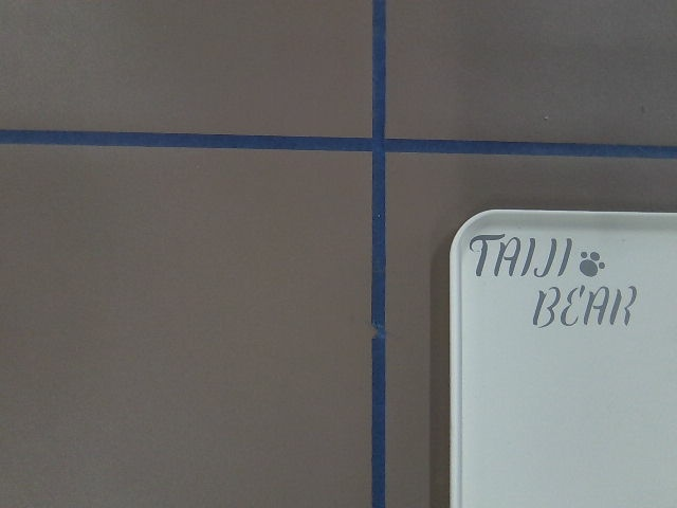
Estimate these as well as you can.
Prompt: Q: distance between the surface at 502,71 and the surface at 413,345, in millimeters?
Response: Close to 215 millimeters.

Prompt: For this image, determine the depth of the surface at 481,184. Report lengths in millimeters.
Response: It's about 365 millimeters away.

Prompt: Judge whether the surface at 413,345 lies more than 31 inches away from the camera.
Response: no

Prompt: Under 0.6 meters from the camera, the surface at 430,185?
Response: yes

